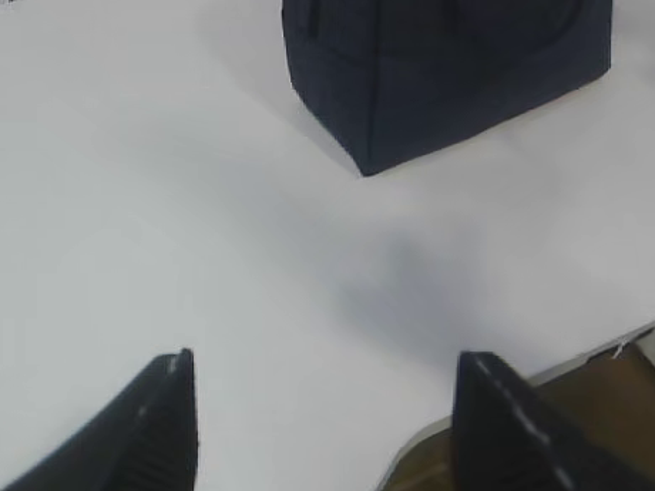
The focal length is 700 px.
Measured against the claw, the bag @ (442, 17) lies right.
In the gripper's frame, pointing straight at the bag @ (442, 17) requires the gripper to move up.
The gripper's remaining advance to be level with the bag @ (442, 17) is 349 mm.
